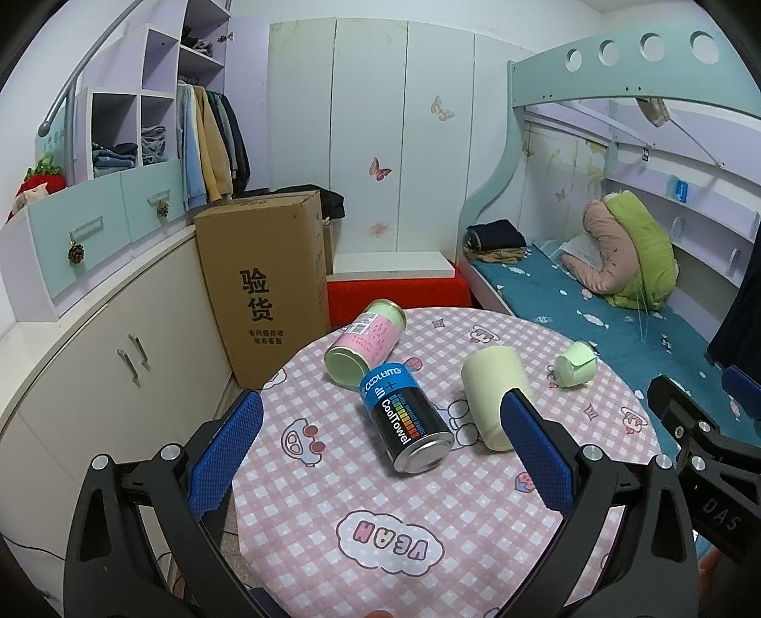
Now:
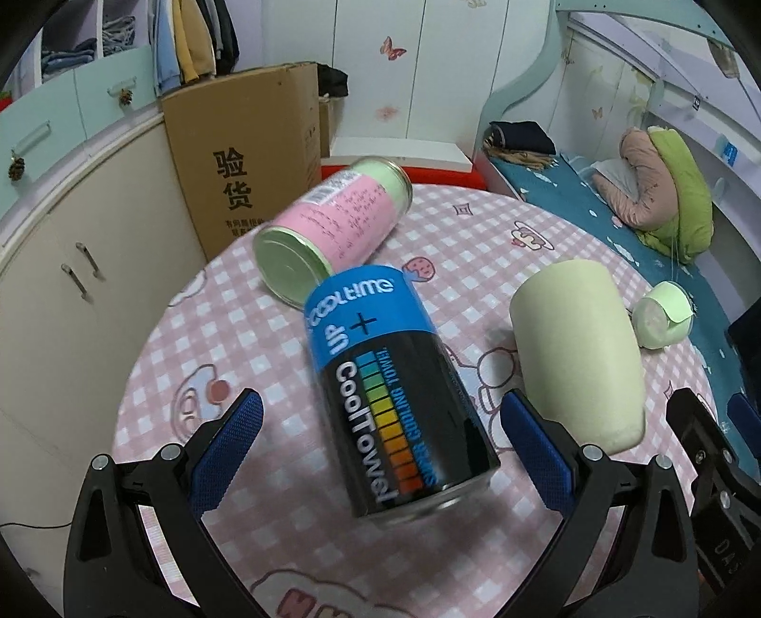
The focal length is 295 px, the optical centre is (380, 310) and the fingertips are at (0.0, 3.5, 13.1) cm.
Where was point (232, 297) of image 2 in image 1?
[307, 384]
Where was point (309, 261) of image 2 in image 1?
[359, 363]
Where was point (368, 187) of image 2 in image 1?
[382, 322]
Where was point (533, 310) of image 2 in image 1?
[469, 378]
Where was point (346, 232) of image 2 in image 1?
[374, 348]
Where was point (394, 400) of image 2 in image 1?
[406, 409]
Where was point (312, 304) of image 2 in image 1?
[365, 381]
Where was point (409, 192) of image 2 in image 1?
[404, 318]
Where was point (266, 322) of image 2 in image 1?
[332, 396]
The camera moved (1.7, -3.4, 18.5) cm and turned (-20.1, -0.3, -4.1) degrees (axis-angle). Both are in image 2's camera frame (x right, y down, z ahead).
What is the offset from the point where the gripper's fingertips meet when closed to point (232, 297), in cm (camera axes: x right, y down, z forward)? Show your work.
Match in image 1: (307, 384)
Lens distortion: too large to triangulate
Depth by eye ≈ 21.2 cm
Right of the camera ≈ -11.7 cm
Down from the camera ≈ -1.0 cm
From the fingertips = (right, down, depth) - fingertips = (-11.7, -1.0, 21.2) - (0.0, 3.5, 13.1) = (-11.7, -4.5, 8.1) cm
Between the fingers? no
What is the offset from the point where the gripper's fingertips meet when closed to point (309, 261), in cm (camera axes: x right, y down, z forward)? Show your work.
Match in image 1: (359, 363)
Lens distortion: small
With the camera's turn undone = (359, 363) rotated by (20.1, 0.3, 4.1) degrees = (361, 257)
Shift in x = 361 - 309 = 52 px
Pixels from centre = 361 - 380 = -19 px
Depth = (focal length · move right - pixels from centre · move ahead) / shift = (295 · 1.7 - (-19) · 18.5) / 52 = (501.5 - (-351.5)) / 52 = 853 / 52 = 16.4 cm
Right of the camera ≈ -4.1 cm
Down from the camera ≈ -2.8 cm
From the fingertips = (right, down, depth) - fingertips = (-4.1, -2.8, 16.4) - (0.0, 3.5, 13.1) = (-4.1, -6.3, 3.3) cm
Between the fingers? no
